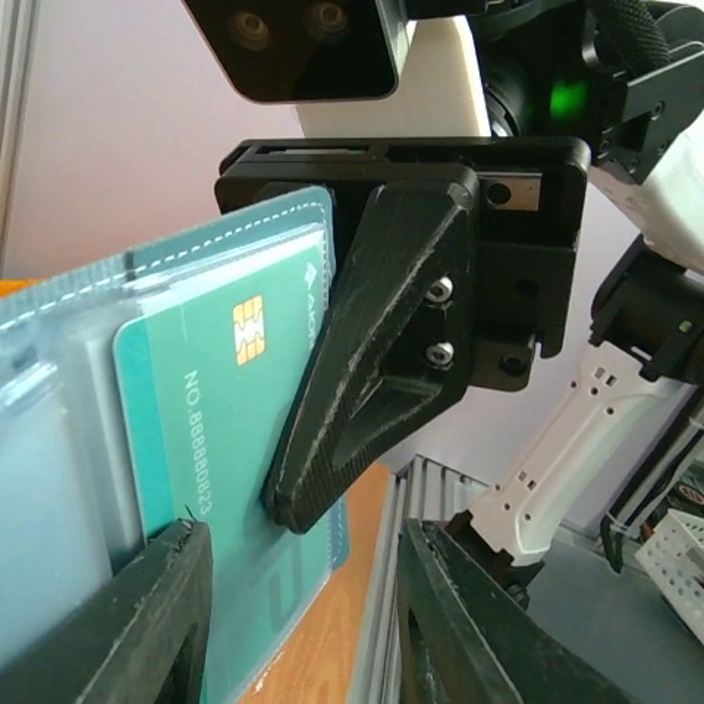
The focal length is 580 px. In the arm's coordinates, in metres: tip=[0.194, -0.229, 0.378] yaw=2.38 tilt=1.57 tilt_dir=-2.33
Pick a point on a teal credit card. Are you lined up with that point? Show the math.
Teal credit card: pixel (210, 365)
Going straight down, the gripper lands at: (244, 675)
Offset right in the picture ≈ -0.024 m
Offset up in the picture ≈ 0.013 m
Picture right, in the arm's axes = (cos(yaw), sin(yaw)) = (cos(2.38), sin(2.38)) = (-0.724, 0.690)
Picture up, in the arm's axes = (-sin(yaw), cos(yaw)) = (-0.690, -0.724)
Move = offset right × picture right + offset up × picture up = -0.024 × (-0.724, 0.690) + 0.013 × (-0.690, -0.724) = (0.008, -0.026) m
Goal = tip + move = (0.194, -0.229) + (0.008, -0.026) = (0.202, -0.255) m
Length of the move = √(0.008² + (-0.026)²) = 0.027 m
Lined up (within 0.02 m)? 0.027 ≥ 0.02, so no
